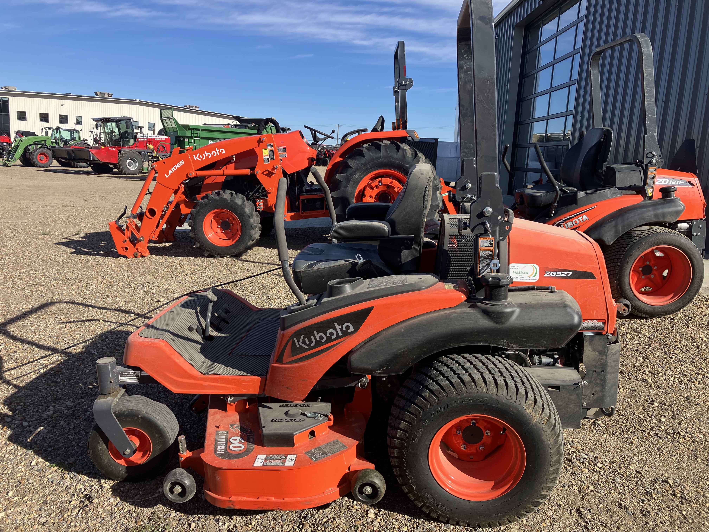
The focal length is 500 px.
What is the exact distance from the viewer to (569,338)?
204cm

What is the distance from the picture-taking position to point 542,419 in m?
1.94

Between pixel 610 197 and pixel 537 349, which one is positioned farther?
pixel 610 197

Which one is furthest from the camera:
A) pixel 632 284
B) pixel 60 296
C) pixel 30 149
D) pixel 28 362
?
pixel 30 149

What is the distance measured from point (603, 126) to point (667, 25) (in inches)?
80.0

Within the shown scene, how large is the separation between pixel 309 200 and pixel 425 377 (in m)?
5.38

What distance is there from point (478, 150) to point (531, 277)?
2.50 ft

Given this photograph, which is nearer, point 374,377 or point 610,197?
point 374,377

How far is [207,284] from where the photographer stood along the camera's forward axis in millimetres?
5512

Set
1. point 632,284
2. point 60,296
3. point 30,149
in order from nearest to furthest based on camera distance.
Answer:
point 632,284 < point 60,296 < point 30,149

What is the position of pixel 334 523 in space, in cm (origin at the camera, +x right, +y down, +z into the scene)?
(-8, 109, 211)

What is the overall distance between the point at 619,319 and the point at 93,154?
22.7m

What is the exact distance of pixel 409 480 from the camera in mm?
2035

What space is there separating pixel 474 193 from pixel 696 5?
6.47m

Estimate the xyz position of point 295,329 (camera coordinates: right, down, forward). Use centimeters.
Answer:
(-25, 27, 216)

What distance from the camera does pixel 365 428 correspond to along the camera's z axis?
2.37m

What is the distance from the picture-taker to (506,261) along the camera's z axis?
6.93 feet

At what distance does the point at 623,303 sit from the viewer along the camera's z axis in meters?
3.03

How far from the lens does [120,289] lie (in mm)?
5281

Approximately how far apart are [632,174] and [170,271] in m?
5.15

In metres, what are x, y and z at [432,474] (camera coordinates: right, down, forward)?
(0.32, 0.85, 2.04)

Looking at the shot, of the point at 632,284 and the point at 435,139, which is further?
the point at 435,139

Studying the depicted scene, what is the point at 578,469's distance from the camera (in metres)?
2.43
